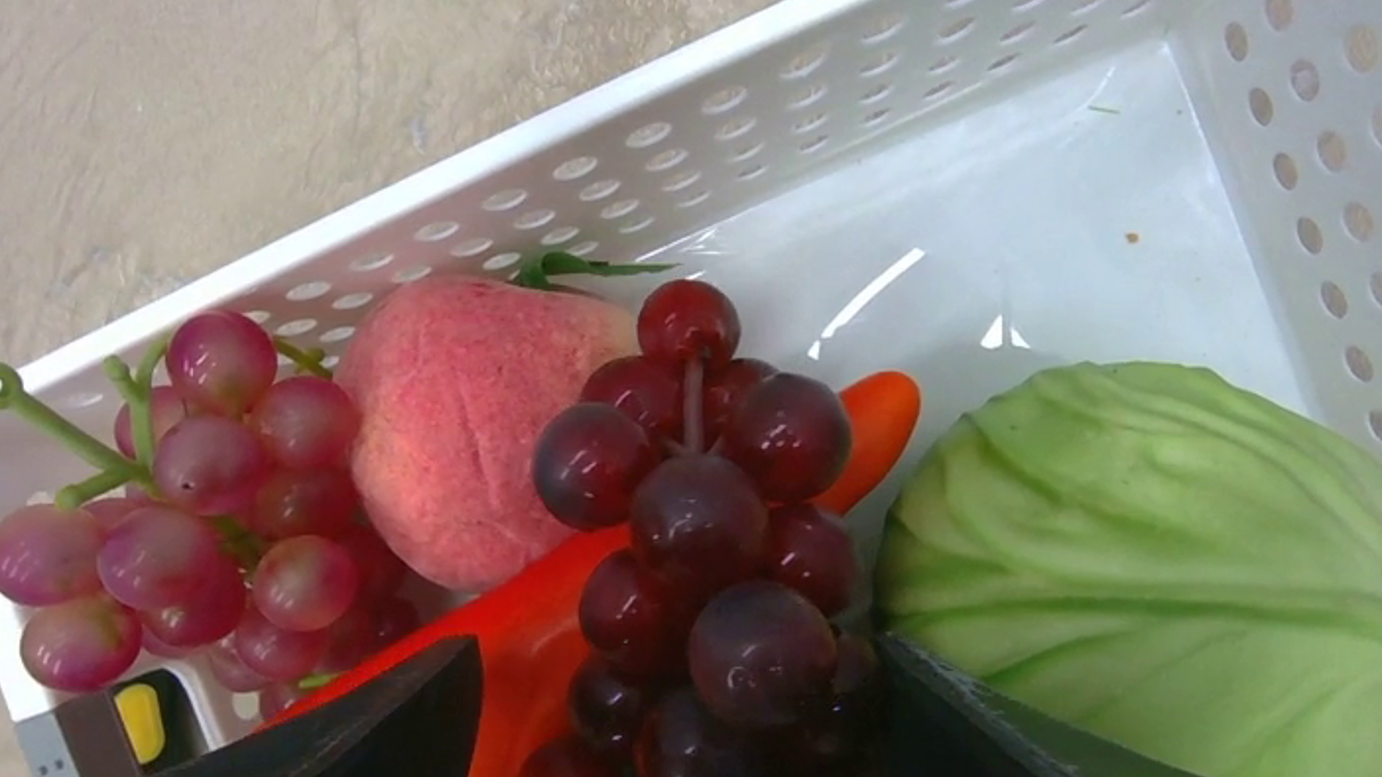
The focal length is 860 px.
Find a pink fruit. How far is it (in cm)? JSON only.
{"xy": [475, 355], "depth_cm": 16.2}
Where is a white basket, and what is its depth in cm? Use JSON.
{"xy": [1003, 170], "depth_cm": 20.8}
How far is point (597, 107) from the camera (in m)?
0.142
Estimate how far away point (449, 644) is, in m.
0.130
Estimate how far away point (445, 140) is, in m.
0.234
